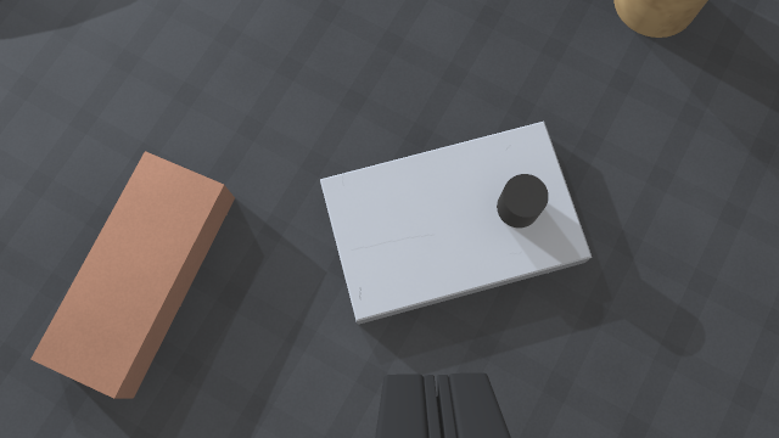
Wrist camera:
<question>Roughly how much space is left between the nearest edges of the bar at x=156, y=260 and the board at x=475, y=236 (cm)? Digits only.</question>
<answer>3</answer>
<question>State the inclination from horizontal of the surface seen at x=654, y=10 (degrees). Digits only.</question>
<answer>90</answer>
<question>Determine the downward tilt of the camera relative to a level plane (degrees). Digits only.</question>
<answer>75</answer>
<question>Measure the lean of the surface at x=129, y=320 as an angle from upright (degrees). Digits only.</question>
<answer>90</answer>
